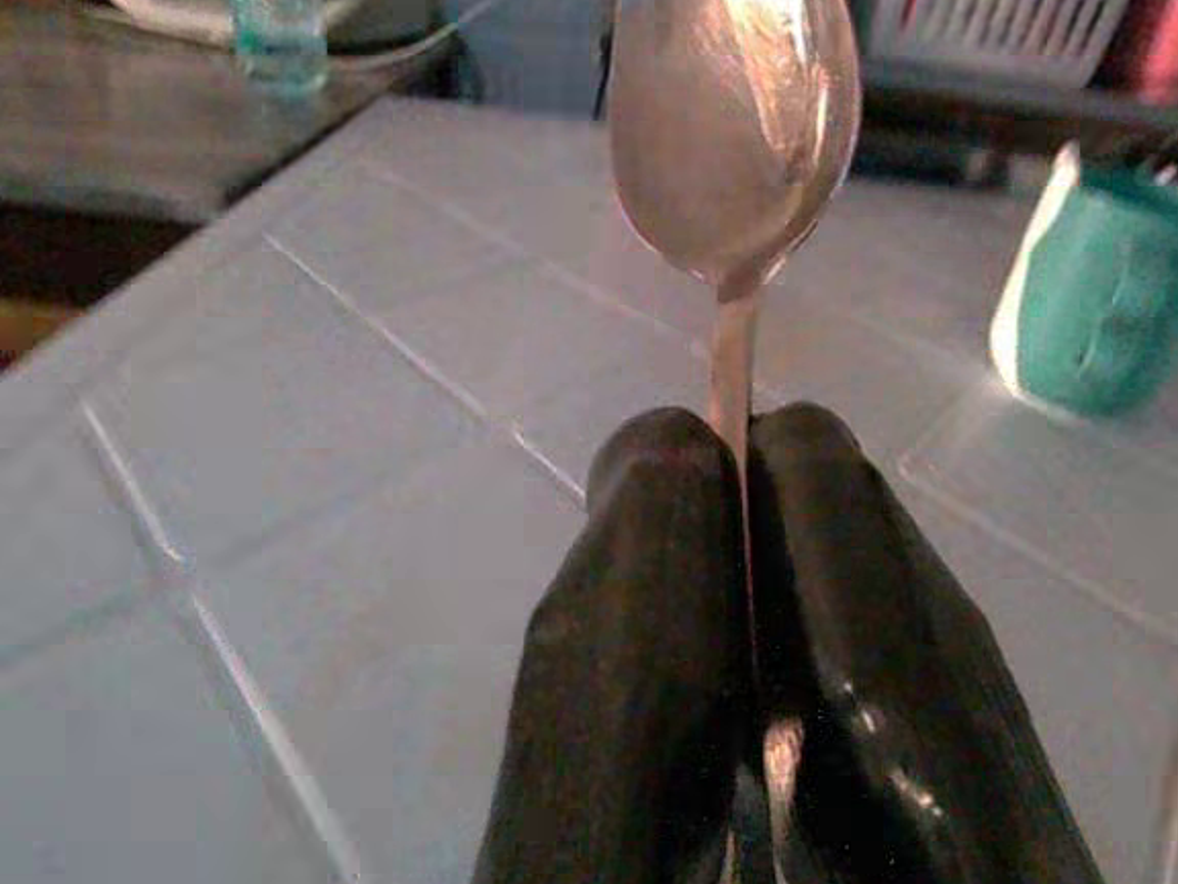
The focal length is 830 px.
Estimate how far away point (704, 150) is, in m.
0.118
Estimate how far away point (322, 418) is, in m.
0.264
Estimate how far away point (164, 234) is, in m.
0.448
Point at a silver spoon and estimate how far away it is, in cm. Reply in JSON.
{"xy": [735, 89], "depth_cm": 11.5}
